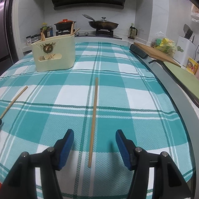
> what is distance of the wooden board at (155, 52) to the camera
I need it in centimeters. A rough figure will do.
39 centimeters
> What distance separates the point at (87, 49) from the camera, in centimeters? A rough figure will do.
53 centimeters
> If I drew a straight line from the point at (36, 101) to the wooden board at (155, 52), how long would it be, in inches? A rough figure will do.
22 inches
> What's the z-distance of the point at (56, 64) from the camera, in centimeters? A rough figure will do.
30 centimeters
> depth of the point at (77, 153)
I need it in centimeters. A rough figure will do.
13 centimeters
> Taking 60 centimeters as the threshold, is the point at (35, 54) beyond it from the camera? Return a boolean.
false
